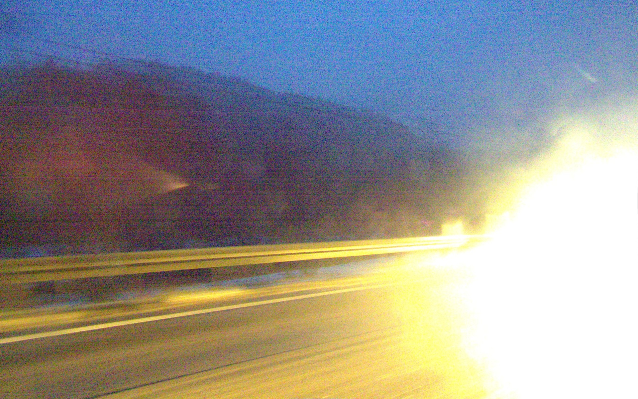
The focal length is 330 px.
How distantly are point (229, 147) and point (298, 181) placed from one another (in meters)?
8.16

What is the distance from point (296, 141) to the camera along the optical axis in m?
39.2

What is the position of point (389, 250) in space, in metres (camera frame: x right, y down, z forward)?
(1.47, 1.01, 7.09)

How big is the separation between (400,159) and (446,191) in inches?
391

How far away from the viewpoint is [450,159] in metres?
62.4

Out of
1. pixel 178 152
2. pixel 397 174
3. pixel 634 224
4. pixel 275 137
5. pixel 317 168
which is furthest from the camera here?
pixel 397 174

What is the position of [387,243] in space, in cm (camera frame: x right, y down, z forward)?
(143, 86, 711)

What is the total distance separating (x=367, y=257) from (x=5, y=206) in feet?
193

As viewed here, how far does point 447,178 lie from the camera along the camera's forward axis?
57368 millimetres

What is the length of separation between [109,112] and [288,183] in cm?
1751

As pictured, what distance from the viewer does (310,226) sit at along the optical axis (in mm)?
38318

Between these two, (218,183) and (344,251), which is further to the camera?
(218,183)

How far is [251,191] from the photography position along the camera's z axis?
4027 centimetres

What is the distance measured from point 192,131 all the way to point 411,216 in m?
38.8

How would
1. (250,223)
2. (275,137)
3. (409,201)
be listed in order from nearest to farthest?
(275,137) < (250,223) < (409,201)

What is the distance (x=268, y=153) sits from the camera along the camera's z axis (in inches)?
1459

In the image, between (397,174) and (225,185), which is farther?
(397,174)

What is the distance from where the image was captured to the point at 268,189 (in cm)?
3604

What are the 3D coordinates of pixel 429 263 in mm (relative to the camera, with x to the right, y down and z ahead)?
(2559, 1410, 7771)

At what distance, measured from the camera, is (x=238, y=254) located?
17.6ft

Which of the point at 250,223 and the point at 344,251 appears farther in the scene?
the point at 250,223

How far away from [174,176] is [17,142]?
1029 cm

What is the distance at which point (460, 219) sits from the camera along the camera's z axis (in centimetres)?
6141
